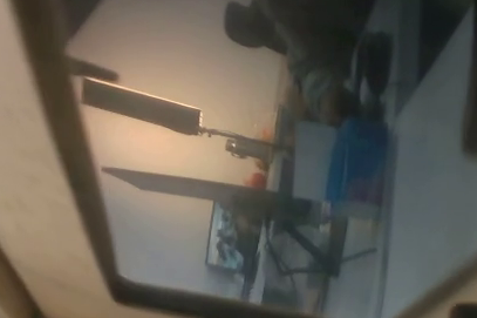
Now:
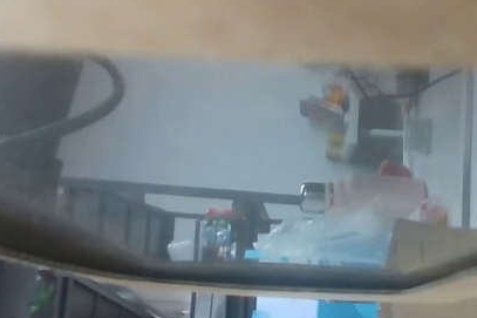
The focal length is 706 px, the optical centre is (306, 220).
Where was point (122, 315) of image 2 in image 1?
out of view
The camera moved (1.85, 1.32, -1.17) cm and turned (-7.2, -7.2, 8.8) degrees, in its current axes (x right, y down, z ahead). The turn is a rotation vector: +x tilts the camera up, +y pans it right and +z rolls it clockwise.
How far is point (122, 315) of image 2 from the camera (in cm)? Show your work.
Same point in image 1: out of view, so can't triangulate
Estimated depth ≈ 276.7 cm
